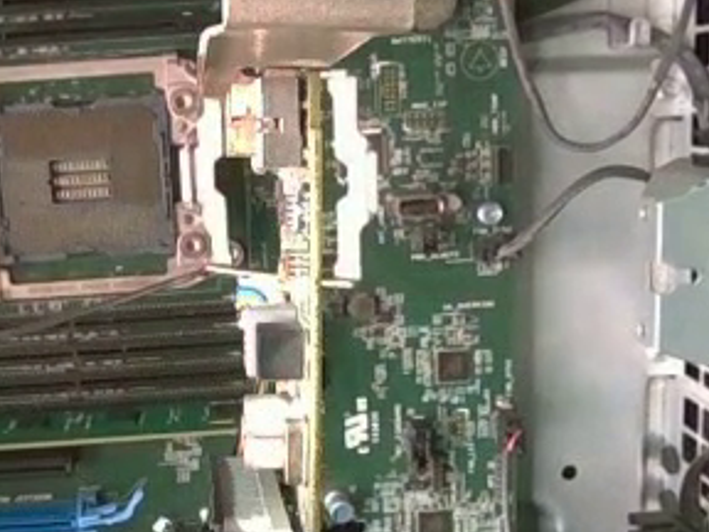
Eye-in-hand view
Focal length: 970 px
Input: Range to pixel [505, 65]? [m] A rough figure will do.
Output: 0.33 m.
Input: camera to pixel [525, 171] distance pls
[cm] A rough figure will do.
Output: 34 cm.
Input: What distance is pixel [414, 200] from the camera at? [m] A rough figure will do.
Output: 0.32 m.
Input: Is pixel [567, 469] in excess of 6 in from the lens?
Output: Yes.
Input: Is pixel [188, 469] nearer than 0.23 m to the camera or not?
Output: No.
